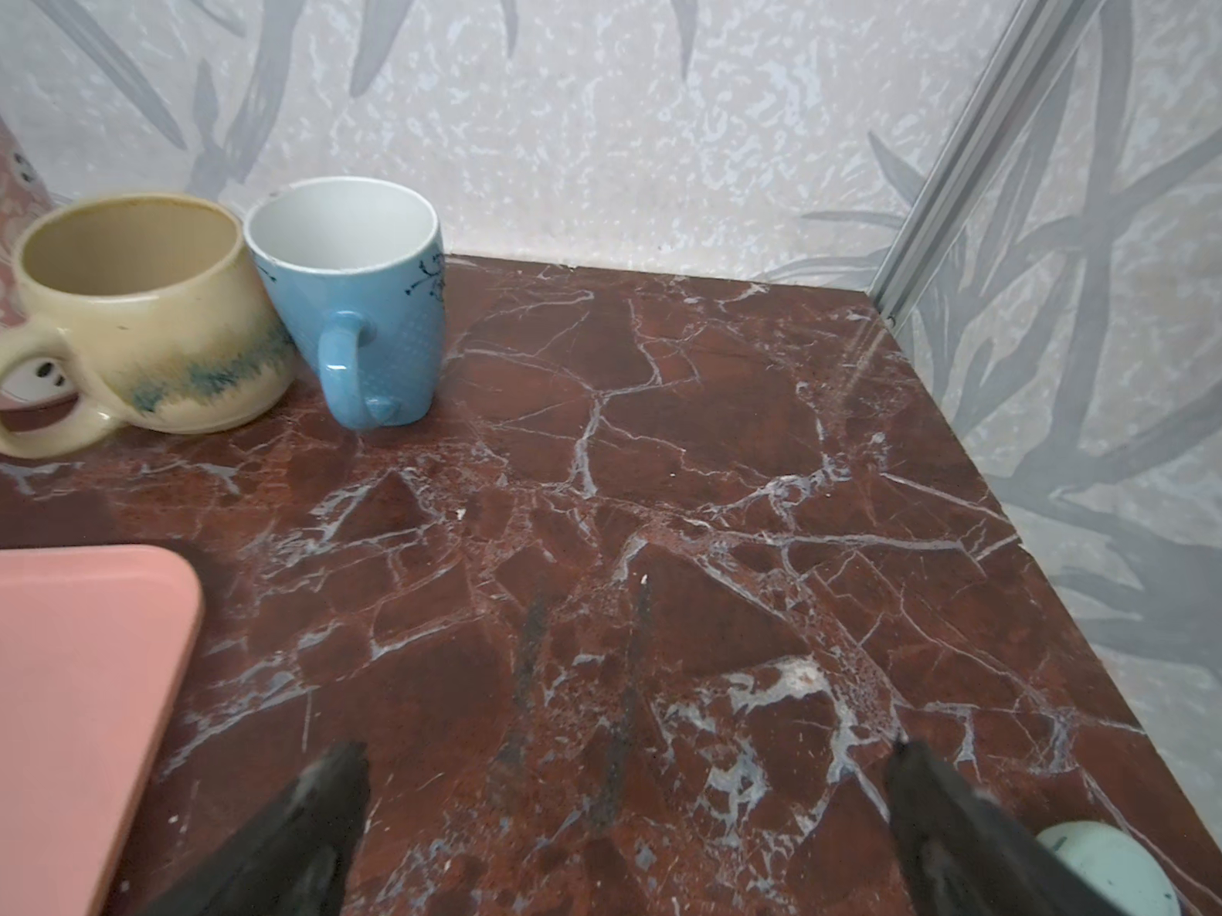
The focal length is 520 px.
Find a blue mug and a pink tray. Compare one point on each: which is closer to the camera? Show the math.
Blue mug: pixel (344, 236), depth ≈ 27.6 cm
Pink tray: pixel (46, 642), depth ≈ 20.9 cm
Comparison: 20.9 < 27.6
Answer: pink tray
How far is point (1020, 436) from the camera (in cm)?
39.4
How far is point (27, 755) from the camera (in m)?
0.19
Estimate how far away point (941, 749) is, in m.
0.24
